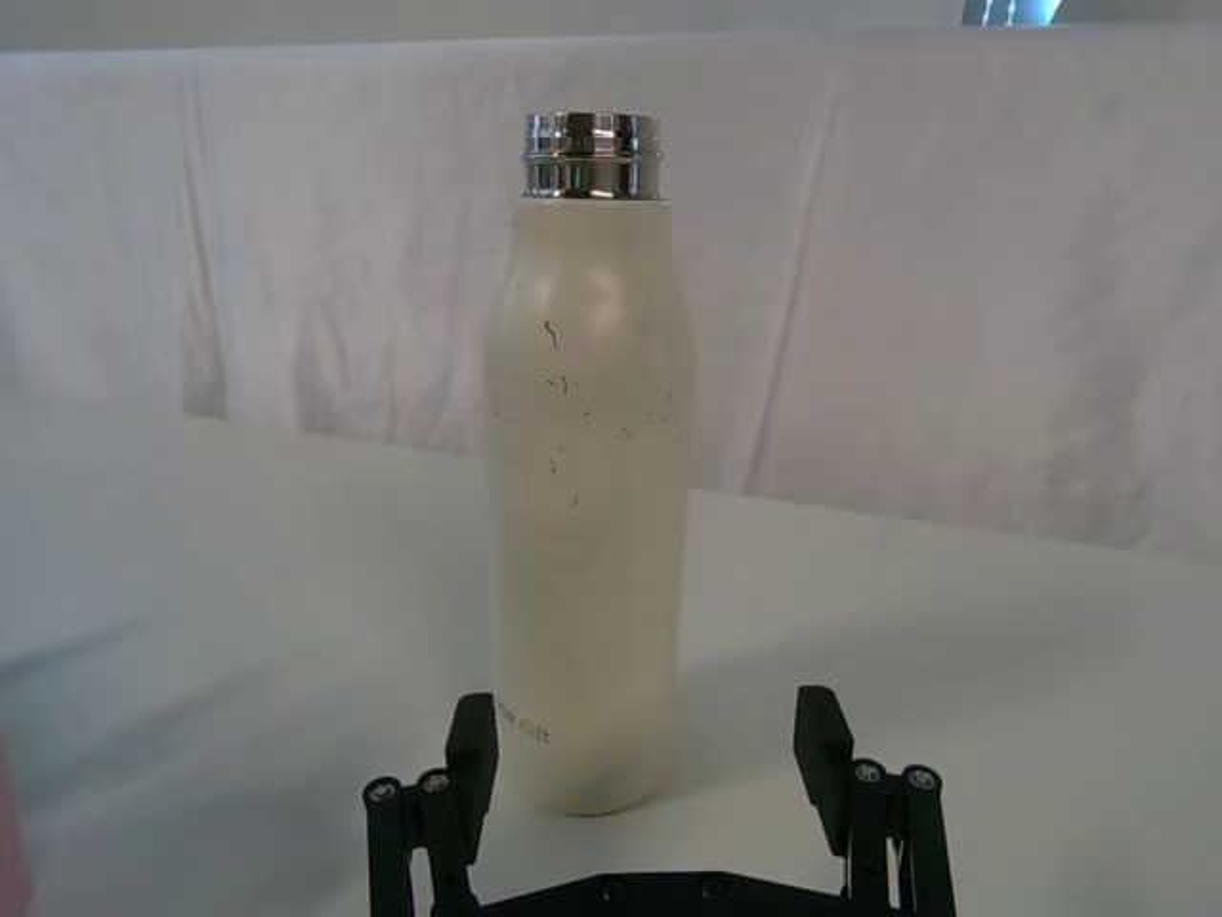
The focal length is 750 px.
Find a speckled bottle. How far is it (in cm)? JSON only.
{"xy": [587, 377], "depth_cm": 20.3}
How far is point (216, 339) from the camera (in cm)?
71.8
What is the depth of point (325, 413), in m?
0.707
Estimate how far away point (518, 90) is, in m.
0.552
